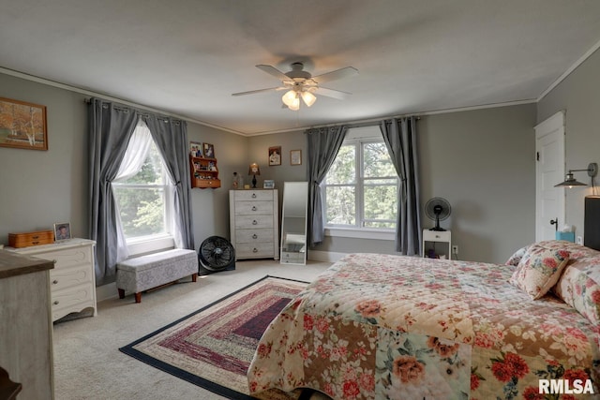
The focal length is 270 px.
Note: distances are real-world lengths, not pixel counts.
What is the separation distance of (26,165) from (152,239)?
5.27 feet

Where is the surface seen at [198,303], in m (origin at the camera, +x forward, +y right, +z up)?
(3.12, -1.18, -1.20)

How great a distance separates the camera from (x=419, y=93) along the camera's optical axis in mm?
3344

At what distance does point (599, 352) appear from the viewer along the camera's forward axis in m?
1.16

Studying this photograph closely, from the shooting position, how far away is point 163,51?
226cm

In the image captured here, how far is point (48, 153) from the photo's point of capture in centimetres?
288

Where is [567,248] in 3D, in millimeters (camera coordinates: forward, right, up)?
(1755, 1745, -318)

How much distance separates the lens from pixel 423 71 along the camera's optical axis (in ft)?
8.95

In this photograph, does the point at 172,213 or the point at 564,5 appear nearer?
the point at 564,5

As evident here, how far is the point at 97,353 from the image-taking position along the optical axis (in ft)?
7.09

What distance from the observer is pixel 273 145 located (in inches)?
213

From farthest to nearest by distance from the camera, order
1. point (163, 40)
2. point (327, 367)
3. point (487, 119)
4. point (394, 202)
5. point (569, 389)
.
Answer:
point (394, 202), point (487, 119), point (163, 40), point (327, 367), point (569, 389)

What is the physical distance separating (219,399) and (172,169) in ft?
10.7

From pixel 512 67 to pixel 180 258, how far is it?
14.4 feet

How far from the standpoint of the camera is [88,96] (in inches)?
125

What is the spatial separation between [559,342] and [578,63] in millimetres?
2723

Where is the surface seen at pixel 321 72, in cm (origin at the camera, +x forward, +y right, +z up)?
(272, 21, 129)

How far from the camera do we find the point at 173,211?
13.5 feet

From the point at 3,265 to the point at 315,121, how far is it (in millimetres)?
4206

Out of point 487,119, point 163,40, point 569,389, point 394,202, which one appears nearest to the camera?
point 569,389

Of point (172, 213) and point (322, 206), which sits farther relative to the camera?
point (322, 206)

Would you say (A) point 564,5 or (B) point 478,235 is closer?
(A) point 564,5

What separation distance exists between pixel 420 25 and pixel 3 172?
3902mm
